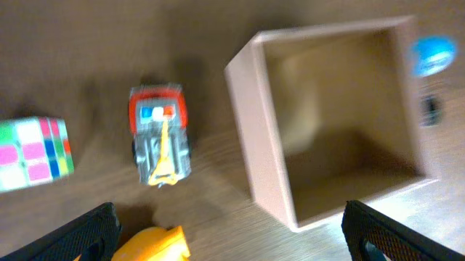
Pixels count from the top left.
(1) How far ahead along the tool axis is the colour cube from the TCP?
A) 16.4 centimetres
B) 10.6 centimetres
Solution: B
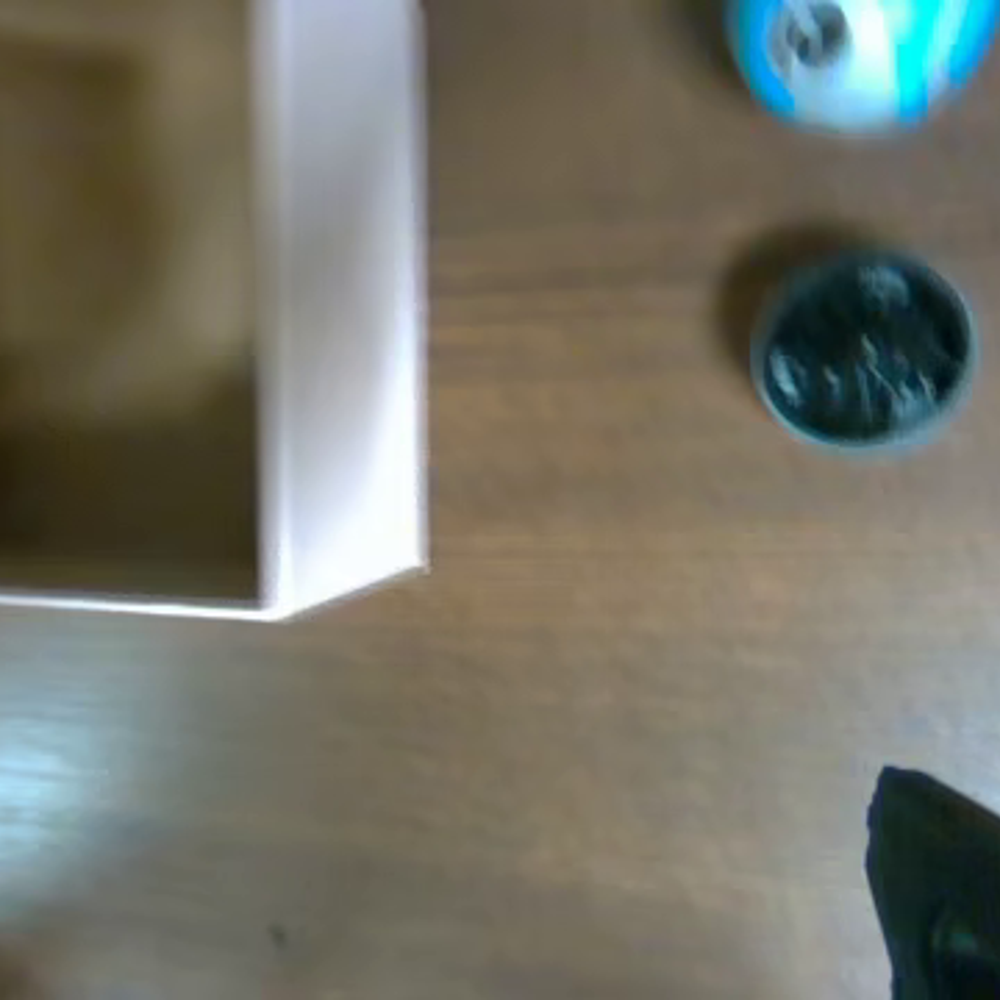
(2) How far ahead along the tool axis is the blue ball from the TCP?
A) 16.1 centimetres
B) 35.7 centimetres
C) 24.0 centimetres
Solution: A
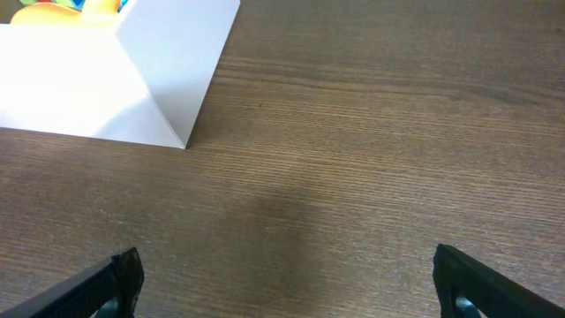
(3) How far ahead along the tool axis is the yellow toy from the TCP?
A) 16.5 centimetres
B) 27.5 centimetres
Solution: A
